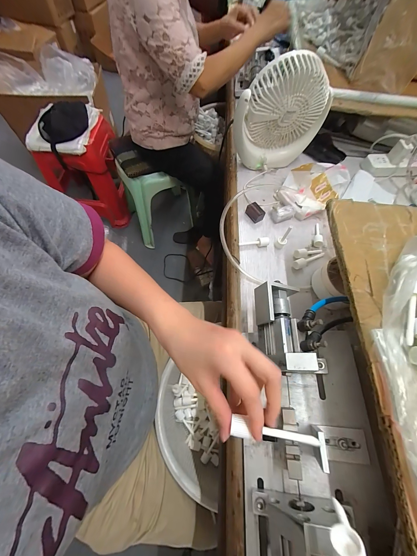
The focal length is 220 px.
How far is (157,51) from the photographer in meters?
0.562

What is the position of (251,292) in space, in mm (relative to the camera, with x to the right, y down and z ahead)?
(84, 27, 428)

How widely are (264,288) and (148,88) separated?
29.69 inches

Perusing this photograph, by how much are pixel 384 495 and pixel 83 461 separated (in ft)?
1.089

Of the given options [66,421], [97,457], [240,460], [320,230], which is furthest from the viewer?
[320,230]

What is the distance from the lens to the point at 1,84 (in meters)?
1.080

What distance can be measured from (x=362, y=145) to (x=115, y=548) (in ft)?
3.438

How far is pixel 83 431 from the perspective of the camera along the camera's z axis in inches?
7.82

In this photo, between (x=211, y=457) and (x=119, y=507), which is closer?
(x=119, y=507)

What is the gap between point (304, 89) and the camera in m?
0.426

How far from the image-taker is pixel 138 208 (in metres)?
1.067

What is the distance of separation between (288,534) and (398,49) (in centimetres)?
86.4

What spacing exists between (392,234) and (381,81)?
0.506 meters

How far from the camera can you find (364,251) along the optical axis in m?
0.308

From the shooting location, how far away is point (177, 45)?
53.5cm

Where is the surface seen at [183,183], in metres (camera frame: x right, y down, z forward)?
(-0.108, -0.400, 0.939)

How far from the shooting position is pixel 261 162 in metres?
0.548

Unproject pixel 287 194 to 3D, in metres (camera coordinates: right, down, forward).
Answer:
(0.177, -0.188, 0.498)

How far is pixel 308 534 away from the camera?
0.209 m

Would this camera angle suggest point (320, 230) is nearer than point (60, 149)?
Yes

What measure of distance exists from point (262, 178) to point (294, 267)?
0.260m

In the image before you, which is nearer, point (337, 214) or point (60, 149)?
point (337, 214)

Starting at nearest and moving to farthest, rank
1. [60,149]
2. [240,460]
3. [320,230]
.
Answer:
[240,460] → [320,230] → [60,149]
